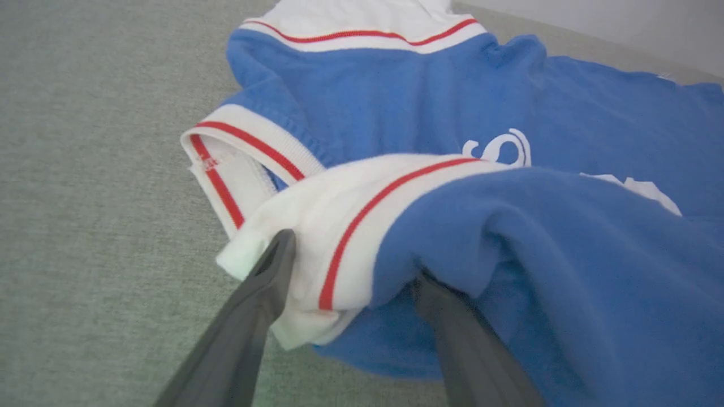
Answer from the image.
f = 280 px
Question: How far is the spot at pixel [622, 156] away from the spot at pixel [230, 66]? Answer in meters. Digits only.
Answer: 0.244

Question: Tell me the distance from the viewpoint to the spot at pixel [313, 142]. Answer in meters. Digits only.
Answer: 0.131

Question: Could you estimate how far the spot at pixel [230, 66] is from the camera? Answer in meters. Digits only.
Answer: 0.144

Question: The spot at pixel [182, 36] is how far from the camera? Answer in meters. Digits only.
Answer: 0.157

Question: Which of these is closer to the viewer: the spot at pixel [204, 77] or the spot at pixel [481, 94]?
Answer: spot at pixel [204, 77]

